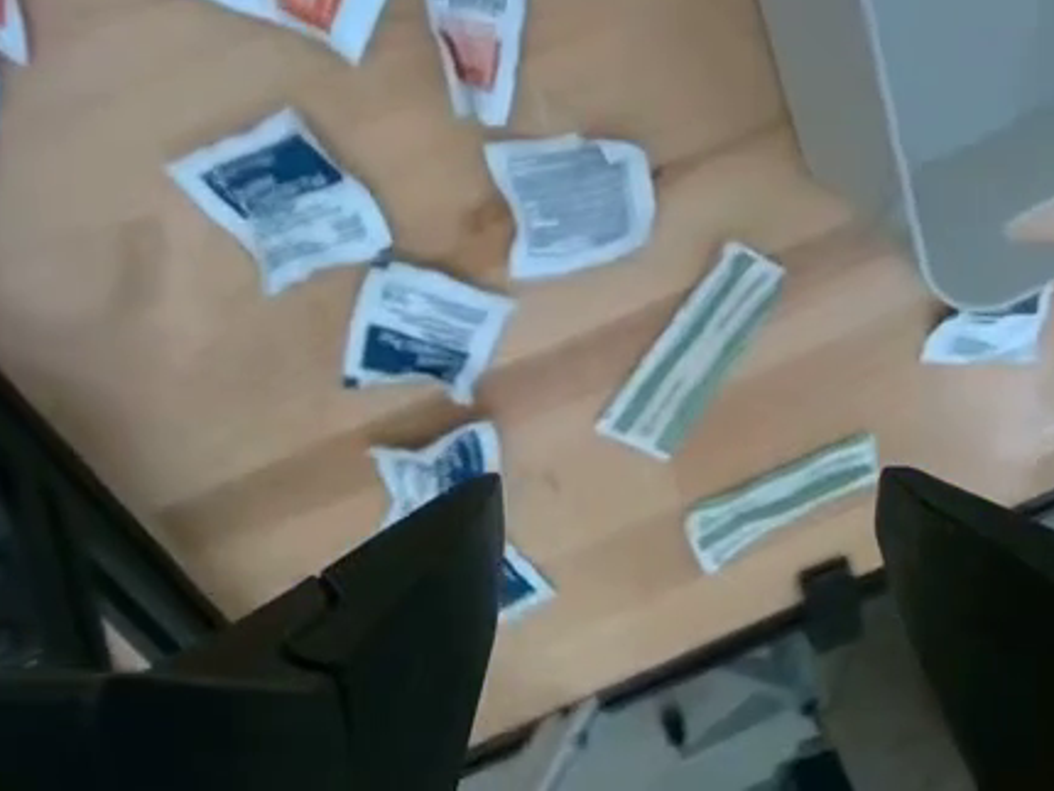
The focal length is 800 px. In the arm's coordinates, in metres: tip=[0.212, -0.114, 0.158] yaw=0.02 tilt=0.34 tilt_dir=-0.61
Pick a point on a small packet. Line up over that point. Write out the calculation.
Small packet: at (427, 324)
Going straight down, the gripper lands at: (502, 157)
Gap right in the picture ~ -0.028 m
Gap up in the picture ~ -0.052 m
Picture right, in the arm's axes = (cos(yaw), sin(yaw)) = (cos(0.02), sin(0.02)) = (1.000, 0.020)
Picture up, in the arm's axes = (-sin(yaw), cos(yaw)) = (-0.020, 1.000)
Move = gap right * picture right + gap up * picture up = -0.028 * (1.000, 0.020) + (-0.052) * (-0.020, 1.000) = (-0.027, -0.053) m
Target = tip + move = (0.212, -0.114) + (-0.027, -0.053) = (0.185, -0.167) m
Length of the move = sqrt((-0.027)**2 + (-0.053)**2) = 0.059 m
Already lined up (within 0.02 m)? 0.059 >= 0.02, so no
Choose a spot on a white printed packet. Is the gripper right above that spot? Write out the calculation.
White printed packet: at (265, 182)
Going straight down, the gripper lands at: (502, 157)
Gap right in the picture ~ -0.068 m
Gap up in the picture ~ -0.001 m
Picture right, in the arm's axes = (cos(yaw), sin(yaw)) = (cos(0.02), sin(0.02)) = (1.000, 0.020)
Picture up, in the arm's axes = (-sin(yaw), cos(yaw)) = (-0.020, 1.000)
Move = gap right * picture right + gap up * picture up = -0.068 * (1.000, 0.020) + (-0.001) * (-0.020, 1.000) = (-0.068, -0.002) m
Target = tip + move = (0.212, -0.114) + (-0.068, -0.002) = (0.144, -0.116) m
Length of the move = sqrt((-0.068)**2 + (-0.002)**2) = 0.068 m
Lined up (within 0.02 m)? 0.068 >= 0.02, so no
